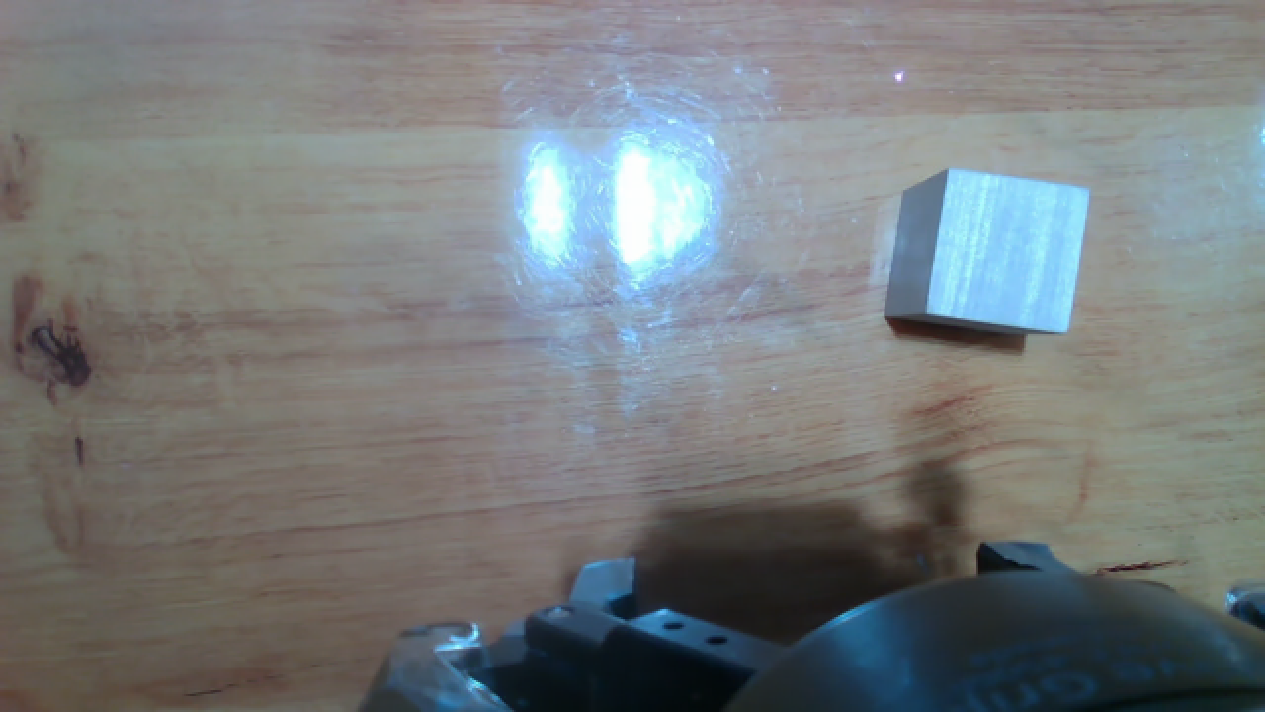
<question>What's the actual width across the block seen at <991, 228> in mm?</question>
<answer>Roughly 76mm.</answer>
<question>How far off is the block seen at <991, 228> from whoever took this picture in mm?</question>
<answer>It's 367mm away.</answer>
